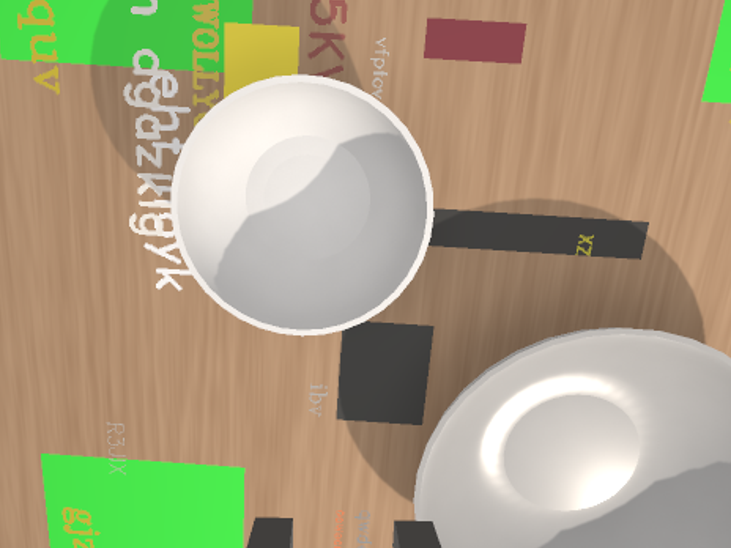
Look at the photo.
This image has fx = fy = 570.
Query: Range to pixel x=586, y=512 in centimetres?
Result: 34.9 centimeters
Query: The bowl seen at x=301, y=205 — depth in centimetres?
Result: 29.2 centimeters
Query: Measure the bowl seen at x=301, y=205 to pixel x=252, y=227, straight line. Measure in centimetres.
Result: 2.8 centimeters
